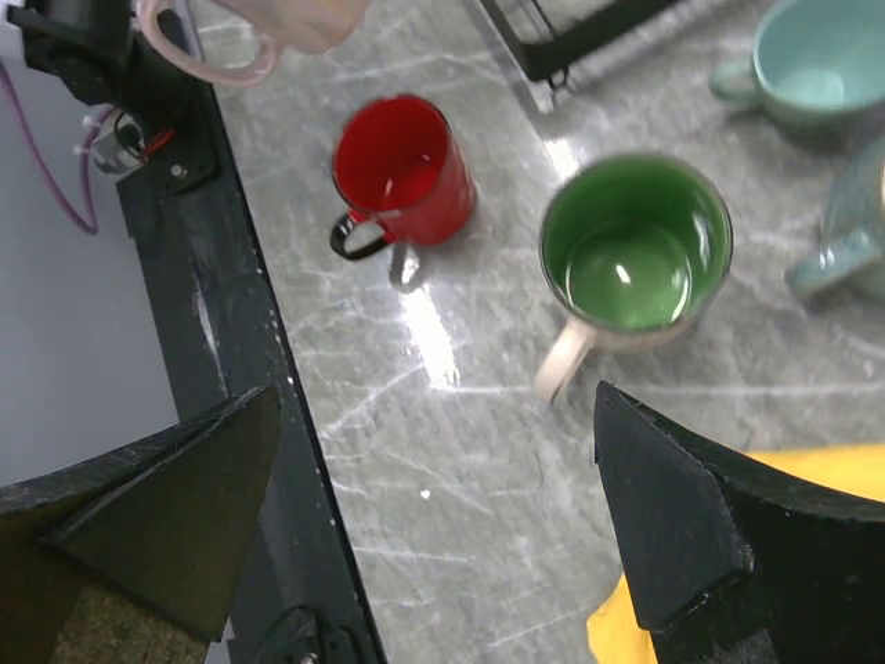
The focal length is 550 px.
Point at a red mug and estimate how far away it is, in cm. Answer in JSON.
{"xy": [401, 173], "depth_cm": 44.3}
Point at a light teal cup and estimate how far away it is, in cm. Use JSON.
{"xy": [812, 69], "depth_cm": 37.6}
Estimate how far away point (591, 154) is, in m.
0.42
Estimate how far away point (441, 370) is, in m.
0.43
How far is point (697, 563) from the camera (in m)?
0.08
